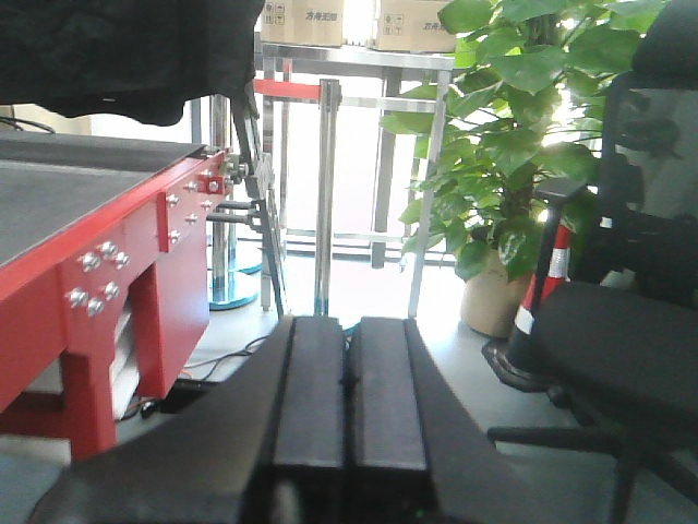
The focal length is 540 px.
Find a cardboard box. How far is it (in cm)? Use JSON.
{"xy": [408, 26], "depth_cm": 168.8}
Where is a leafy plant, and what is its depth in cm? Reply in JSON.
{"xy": [539, 60], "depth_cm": 143.0}
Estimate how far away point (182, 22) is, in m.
0.76
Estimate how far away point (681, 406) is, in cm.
88.9
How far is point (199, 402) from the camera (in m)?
0.09
